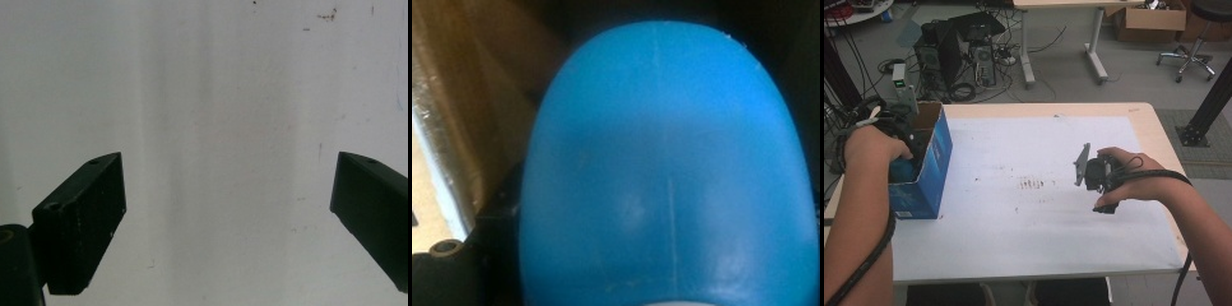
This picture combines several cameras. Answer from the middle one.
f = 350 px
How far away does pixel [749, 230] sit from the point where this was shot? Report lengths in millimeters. 66mm.
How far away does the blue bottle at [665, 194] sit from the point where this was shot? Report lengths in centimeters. 6.8cm.
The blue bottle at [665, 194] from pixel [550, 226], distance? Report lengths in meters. 0.024m.
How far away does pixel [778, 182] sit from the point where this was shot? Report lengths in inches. 2.8in.
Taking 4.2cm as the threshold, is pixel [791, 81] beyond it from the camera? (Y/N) Y.
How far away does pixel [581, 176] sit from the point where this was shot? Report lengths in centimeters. 7.1cm.
